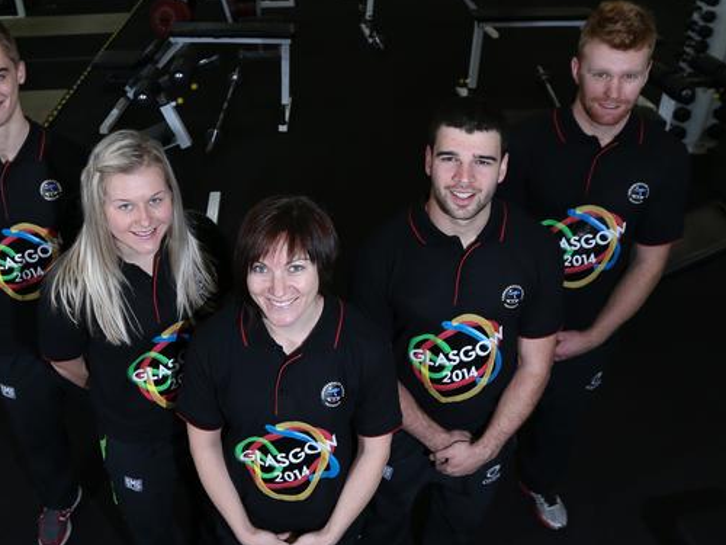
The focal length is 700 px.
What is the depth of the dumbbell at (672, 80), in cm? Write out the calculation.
Opposite edges: (651, 70), (694, 95)
True size ≈ 30.4 cm
Size in the image = √((694 - 651)² + (95 - 70)²) = 50 px
Depth = focal length · true size / size in the image = 700 · 30.4 / 50 = 425.6 cm
